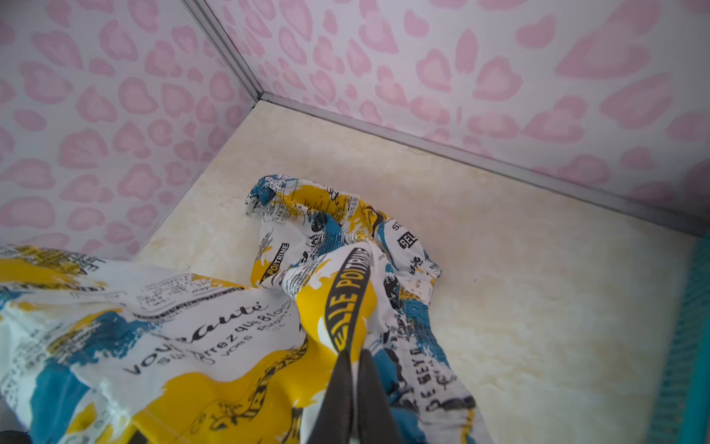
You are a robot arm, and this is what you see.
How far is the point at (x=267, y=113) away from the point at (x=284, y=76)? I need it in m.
0.113 m
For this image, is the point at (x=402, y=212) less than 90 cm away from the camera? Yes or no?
Yes
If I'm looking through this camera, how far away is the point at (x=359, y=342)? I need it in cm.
8.8 cm
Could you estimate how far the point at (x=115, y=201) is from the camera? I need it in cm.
58.3 cm
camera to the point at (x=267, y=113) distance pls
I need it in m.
0.654 m
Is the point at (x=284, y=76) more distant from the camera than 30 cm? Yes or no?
Yes
